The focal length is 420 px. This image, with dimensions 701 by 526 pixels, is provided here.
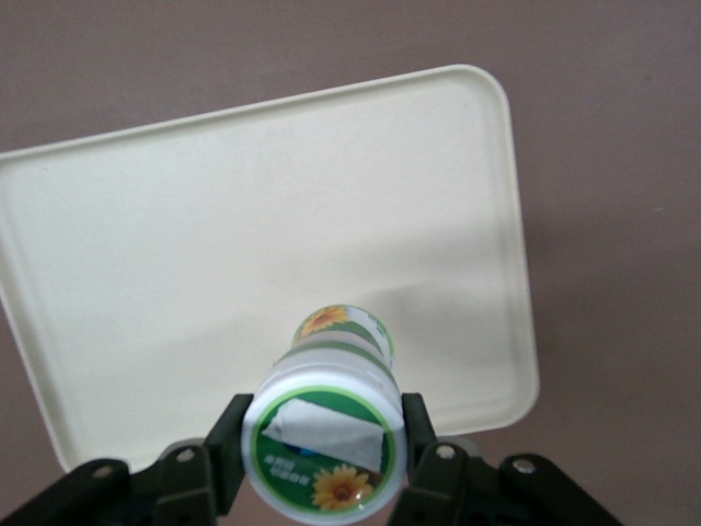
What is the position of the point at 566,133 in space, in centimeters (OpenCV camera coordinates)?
(15.0, -9.2, 29.7)

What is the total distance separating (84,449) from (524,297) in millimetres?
373

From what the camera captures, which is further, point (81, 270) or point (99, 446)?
point (99, 446)

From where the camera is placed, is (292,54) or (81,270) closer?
(292,54)

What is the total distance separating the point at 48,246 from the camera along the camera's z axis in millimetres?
312

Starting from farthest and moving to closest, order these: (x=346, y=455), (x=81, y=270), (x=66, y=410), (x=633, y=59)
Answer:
(x=66, y=410) → (x=81, y=270) → (x=633, y=59) → (x=346, y=455)

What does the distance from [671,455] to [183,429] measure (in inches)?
15.75

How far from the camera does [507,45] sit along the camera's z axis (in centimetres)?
28.6

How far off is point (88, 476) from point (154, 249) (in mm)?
240

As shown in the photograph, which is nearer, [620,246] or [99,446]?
[620,246]

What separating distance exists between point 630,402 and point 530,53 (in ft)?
0.916

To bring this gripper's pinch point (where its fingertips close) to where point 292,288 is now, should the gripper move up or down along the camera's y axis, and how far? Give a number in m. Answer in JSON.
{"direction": "up", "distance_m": 0.034}

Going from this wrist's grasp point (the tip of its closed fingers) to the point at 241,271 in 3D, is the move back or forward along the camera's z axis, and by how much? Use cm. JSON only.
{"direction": "forward", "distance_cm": 16.0}

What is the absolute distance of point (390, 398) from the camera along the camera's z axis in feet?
0.439

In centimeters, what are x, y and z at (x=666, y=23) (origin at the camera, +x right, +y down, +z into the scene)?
(21.0, -16.2, 28.3)

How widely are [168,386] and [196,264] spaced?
10.3 cm

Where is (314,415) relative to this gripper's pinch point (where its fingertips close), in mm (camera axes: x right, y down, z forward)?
(-3, -6, -24)

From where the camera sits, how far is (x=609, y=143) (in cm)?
29.8

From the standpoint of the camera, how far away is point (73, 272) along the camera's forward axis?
0.315 m

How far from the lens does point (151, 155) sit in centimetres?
30.0

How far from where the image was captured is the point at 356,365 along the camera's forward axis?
0.452ft

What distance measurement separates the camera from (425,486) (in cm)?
9.0

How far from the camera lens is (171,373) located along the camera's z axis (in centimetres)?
33.0

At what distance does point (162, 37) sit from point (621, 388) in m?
0.430

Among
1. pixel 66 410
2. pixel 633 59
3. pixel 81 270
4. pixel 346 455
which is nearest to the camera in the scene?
pixel 346 455

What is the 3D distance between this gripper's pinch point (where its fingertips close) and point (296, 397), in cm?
2.9

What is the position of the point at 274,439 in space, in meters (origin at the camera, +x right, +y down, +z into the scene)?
(-0.025, 0.055, 0.131)
